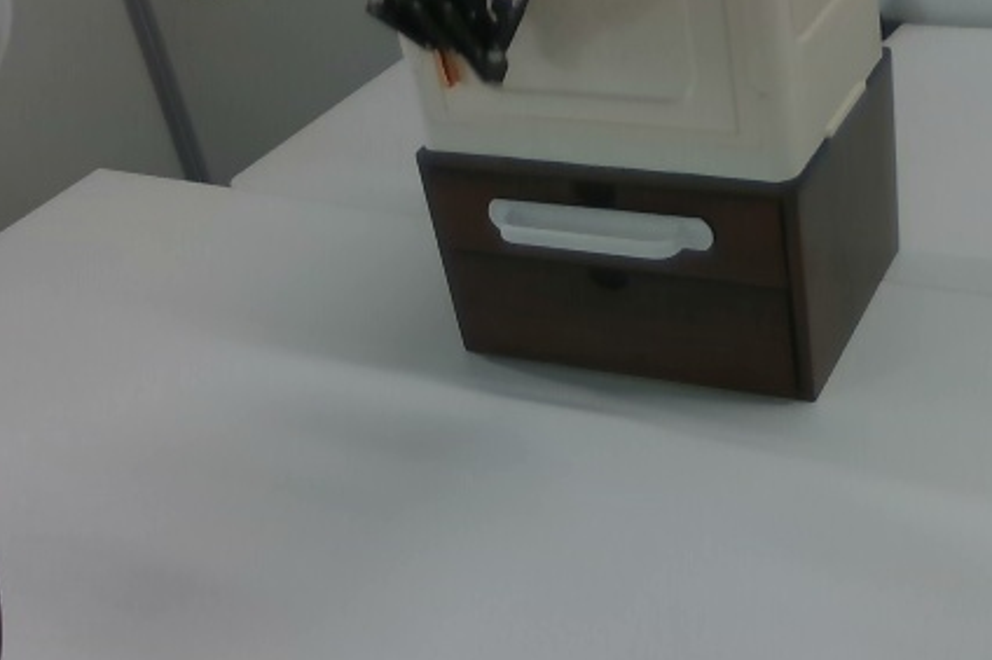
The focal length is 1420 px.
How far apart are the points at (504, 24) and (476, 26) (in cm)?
2.6
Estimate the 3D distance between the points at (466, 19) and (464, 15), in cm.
0.5
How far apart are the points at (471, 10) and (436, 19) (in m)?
0.030
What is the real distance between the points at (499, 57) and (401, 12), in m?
0.079
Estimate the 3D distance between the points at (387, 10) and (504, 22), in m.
0.094
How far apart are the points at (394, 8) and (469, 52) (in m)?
0.064
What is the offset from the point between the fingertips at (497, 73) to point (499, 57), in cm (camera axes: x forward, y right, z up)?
-2.9, 0.5, 0.7
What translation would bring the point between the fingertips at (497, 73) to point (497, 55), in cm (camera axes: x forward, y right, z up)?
-3.3, 0.4, 0.8
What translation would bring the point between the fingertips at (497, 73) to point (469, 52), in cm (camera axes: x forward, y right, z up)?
-3.1, -1.7, 1.0
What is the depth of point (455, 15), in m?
1.007
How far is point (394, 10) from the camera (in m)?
1.039
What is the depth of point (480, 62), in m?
1.069
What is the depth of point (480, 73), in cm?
108.4
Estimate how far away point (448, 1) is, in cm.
99.7
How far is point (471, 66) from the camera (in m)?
1.078
